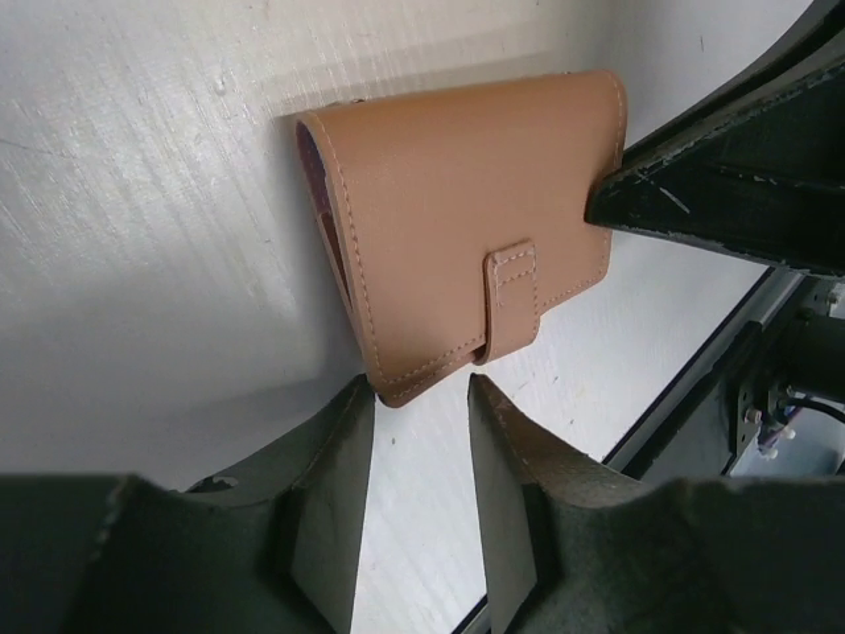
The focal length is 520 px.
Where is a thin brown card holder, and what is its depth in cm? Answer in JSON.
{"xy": [450, 194], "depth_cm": 13.0}
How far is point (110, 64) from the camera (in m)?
0.10
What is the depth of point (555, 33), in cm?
17.2
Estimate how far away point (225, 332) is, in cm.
12.1
